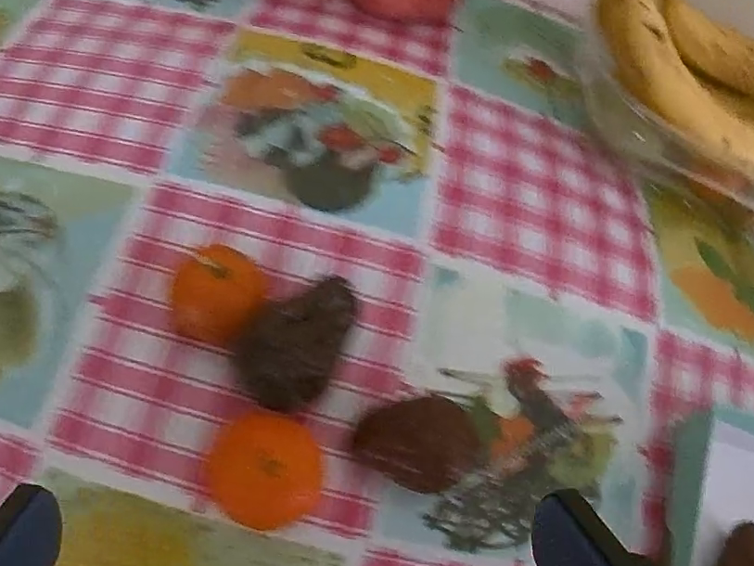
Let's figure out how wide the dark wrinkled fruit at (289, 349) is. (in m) Around 0.032 m.
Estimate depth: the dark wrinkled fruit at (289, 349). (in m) Around 0.187 m.
